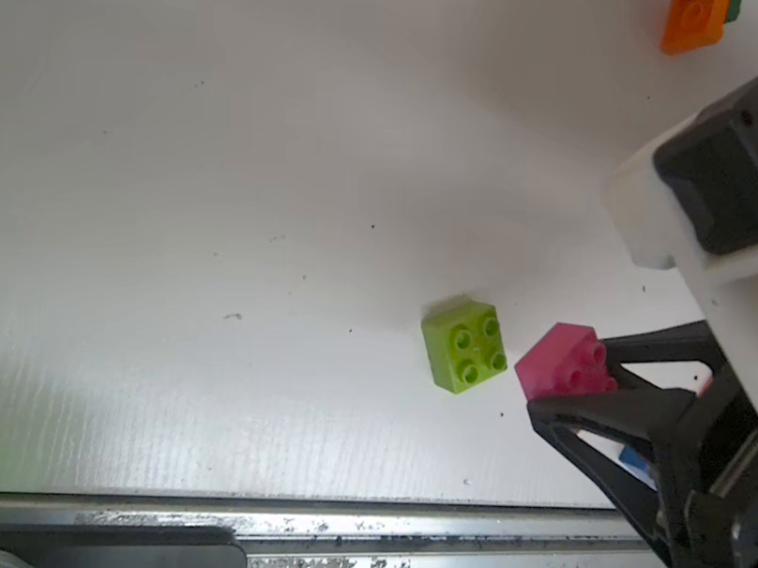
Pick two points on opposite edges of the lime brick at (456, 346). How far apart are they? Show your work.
Physical size: about 3.5 cm
Edges: (427, 354), (501, 335)
Apparent size = sqrt((501 - 427)^2 + (354 - 335)^2) = 76 px
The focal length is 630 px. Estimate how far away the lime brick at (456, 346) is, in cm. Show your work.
Depth = focal length * physical size / apparent size = 630 * 3.5 / 76 = 29.0 cm
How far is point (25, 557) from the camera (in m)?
0.222
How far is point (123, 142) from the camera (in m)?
0.235
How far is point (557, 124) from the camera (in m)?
0.325
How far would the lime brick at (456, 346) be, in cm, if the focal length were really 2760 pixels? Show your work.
Depth = focal length * physical size / apparent size = 2760 * 3.5 / 76 = 127.1 cm
